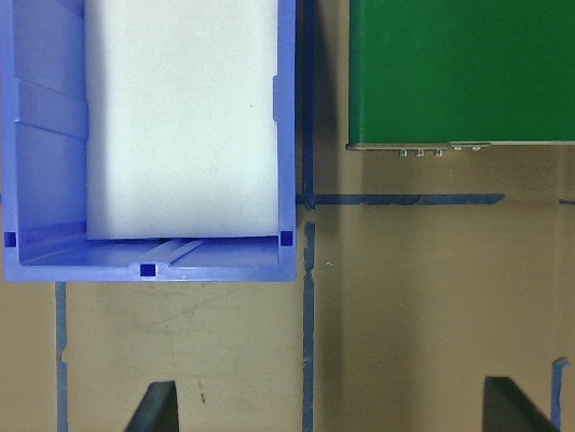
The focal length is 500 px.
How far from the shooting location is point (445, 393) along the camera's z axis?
48.1cm

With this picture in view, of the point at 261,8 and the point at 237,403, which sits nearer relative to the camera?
the point at 261,8

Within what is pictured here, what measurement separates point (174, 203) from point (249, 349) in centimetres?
15.9

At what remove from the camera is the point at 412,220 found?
0.472 m

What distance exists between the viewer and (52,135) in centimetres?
38.9

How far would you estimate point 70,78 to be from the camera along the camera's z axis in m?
0.419

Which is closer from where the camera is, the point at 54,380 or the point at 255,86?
the point at 255,86

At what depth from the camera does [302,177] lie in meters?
0.473

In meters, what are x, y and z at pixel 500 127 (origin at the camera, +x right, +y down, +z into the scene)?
(0.169, -0.070, 0.395)

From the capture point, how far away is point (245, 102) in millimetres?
441

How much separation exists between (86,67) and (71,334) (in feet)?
0.833

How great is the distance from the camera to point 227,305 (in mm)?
483

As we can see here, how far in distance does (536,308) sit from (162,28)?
0.431 m

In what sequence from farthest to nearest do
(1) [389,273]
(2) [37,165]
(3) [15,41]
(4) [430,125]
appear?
(1) [389,273], (4) [430,125], (2) [37,165], (3) [15,41]

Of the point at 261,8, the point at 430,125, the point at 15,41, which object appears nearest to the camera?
the point at 15,41

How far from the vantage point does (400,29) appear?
1.294 ft

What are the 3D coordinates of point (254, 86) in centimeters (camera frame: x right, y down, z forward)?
(-3.0, -11.4, 44.0)

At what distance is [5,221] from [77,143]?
0.109m

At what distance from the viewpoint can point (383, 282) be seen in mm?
477

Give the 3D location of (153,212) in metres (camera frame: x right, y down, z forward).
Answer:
(-0.119, -0.003, 0.446)

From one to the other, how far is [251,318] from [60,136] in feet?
0.768

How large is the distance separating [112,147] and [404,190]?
0.270m

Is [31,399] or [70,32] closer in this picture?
[70,32]
